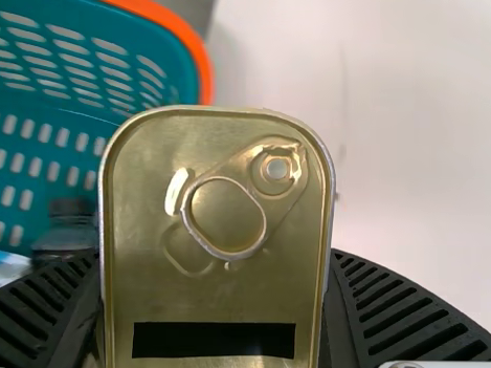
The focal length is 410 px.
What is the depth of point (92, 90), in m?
0.380
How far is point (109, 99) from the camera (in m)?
0.388
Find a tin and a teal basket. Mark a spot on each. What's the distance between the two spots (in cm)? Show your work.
Tin: pixel (217, 196), depth ~ 10.0 cm
Teal basket: pixel (30, 68), depth ~ 36.2 cm
Offset across the image ~ 22.7 cm
Depth offset = 36.2 - 10.0 = 26.2 cm
Straight-line distance = sqrt(offset across the image**2 + depth offset**2) = sqrt(22.7**2 + 26.2**2) = 34.7 cm
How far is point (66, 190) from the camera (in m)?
0.423
